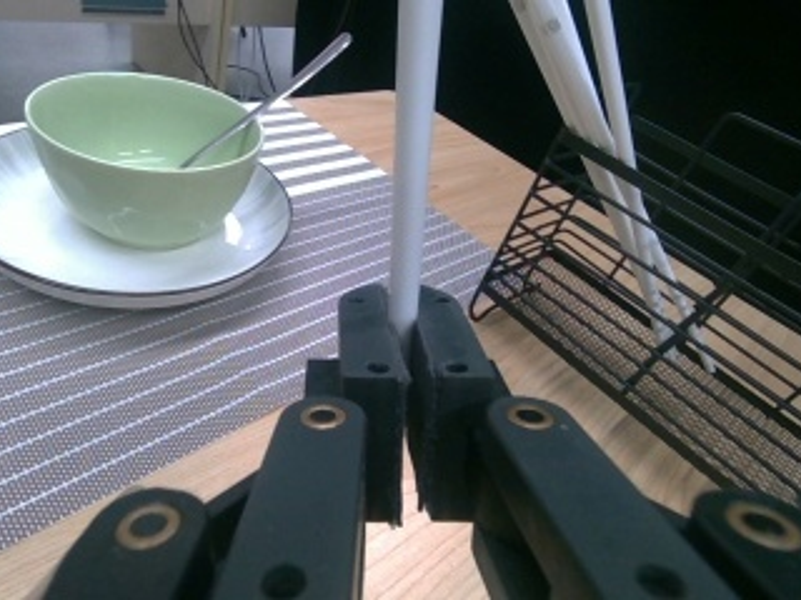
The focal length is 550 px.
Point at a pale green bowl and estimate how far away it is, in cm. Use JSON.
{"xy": [118, 123], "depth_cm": 33.0}
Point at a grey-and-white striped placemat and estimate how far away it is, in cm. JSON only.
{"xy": [3, 398], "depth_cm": 22.8}
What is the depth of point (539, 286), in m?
0.38
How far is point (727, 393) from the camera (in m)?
0.33
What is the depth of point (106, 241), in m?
0.30
